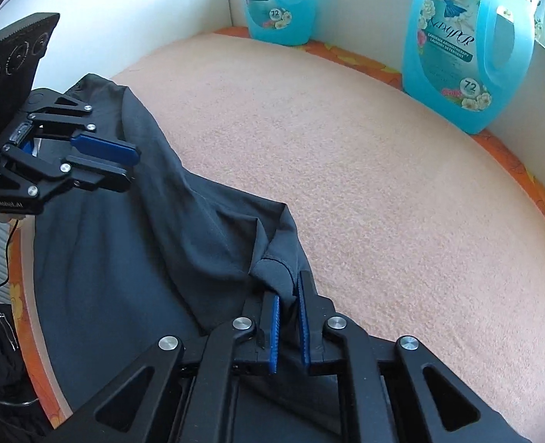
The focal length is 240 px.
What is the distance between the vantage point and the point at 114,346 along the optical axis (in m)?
0.110

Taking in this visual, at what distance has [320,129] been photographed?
0.688 feet

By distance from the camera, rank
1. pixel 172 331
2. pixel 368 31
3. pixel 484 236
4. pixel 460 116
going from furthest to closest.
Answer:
pixel 368 31, pixel 460 116, pixel 484 236, pixel 172 331

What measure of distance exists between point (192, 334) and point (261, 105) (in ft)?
0.732

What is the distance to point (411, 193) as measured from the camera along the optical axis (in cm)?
17.0

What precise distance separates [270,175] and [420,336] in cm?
16.2

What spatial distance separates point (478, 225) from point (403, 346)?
0.558ft

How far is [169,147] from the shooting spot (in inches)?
6.90

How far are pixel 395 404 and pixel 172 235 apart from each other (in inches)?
5.65

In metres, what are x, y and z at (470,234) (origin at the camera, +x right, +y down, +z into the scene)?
(0.166, 0.011, 0.149)

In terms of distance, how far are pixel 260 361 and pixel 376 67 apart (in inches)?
15.82

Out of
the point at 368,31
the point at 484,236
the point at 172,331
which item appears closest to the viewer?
the point at 172,331

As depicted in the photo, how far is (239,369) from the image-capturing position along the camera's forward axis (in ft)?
0.211

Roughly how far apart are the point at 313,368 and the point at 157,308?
0.339ft

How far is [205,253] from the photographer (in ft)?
0.431

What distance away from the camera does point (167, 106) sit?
0.254 m

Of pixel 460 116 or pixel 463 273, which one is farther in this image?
pixel 460 116

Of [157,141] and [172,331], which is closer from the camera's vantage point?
[172,331]

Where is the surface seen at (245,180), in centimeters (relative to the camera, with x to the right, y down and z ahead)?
(-2.2, -3.2, 18.5)

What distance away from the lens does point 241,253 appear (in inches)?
5.17

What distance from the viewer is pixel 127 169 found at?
0.150 meters

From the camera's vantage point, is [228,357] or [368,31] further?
[368,31]

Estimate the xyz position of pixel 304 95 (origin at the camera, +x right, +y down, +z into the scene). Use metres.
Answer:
(0.035, -0.143, 0.242)
